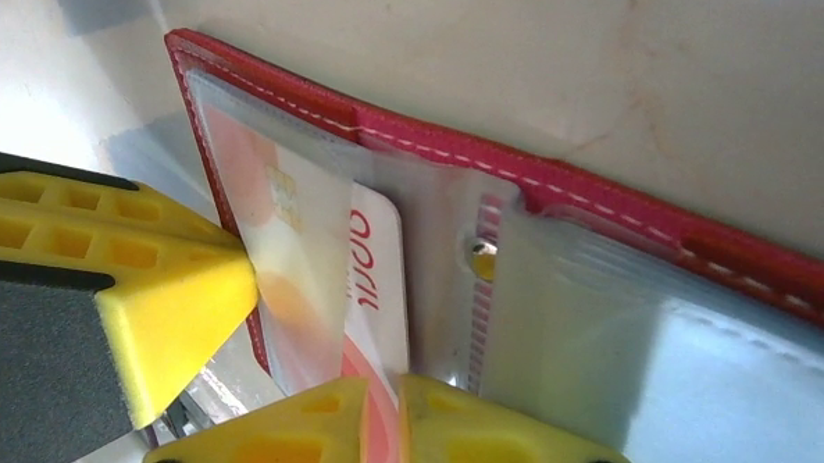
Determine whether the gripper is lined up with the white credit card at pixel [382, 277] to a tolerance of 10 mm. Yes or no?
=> no
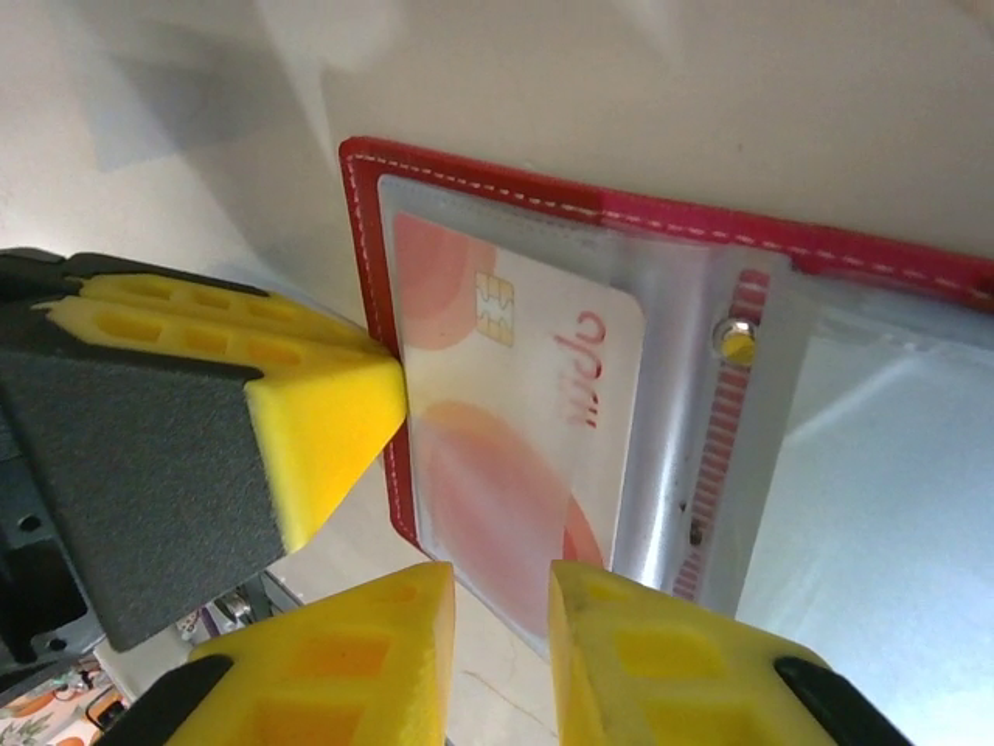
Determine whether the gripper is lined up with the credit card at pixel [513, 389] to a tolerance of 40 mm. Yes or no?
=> yes
